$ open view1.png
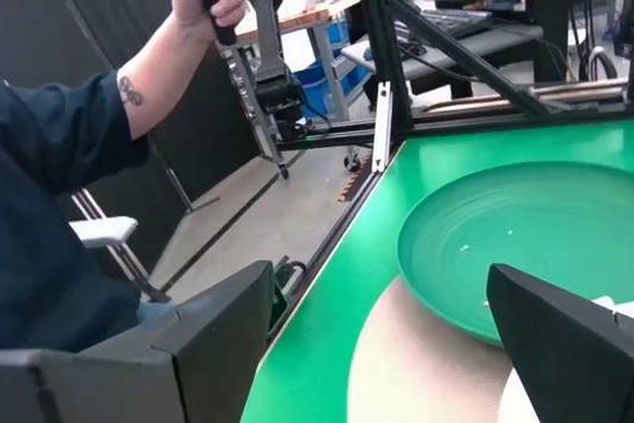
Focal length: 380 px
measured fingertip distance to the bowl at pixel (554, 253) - 31.0 cm
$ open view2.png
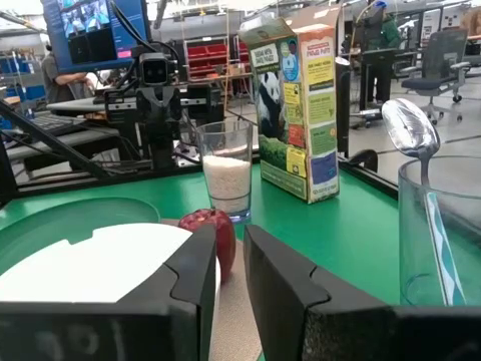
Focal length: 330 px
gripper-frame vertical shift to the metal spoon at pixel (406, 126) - up 0.3 cm
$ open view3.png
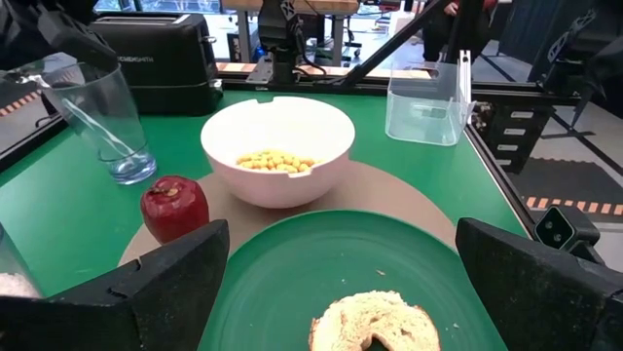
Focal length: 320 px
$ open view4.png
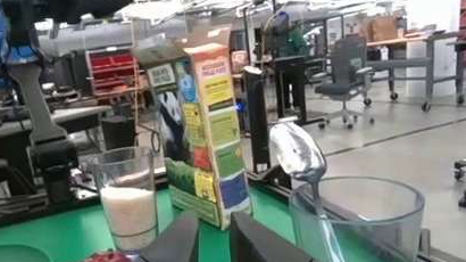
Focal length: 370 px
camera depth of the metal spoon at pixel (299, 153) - 31.0 cm
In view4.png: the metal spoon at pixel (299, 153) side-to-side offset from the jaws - right 9.0 cm
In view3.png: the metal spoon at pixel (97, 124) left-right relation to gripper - left
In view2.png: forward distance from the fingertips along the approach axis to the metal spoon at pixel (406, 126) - 18.3 cm
